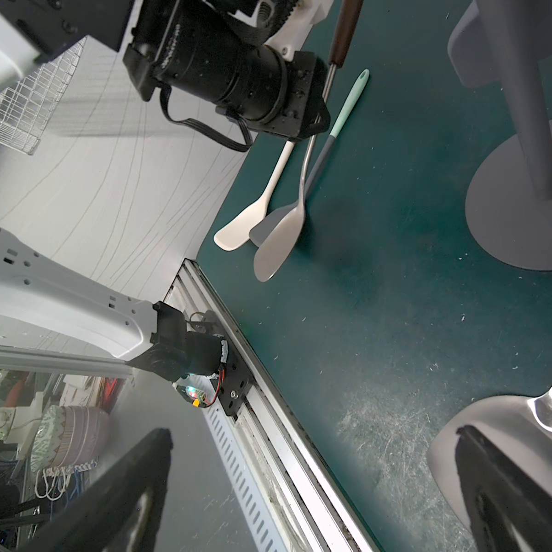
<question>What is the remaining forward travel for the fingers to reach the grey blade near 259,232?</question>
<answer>approximately 42.2 centimetres</answer>
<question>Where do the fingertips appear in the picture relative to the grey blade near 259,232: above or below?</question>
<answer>below</answer>
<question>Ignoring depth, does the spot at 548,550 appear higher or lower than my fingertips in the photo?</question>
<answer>lower</answer>
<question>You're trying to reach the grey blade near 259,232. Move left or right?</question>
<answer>left</answer>
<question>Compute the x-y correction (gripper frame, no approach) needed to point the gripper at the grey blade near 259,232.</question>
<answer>left 8.5 centimetres, down 9.2 centimetres</answer>
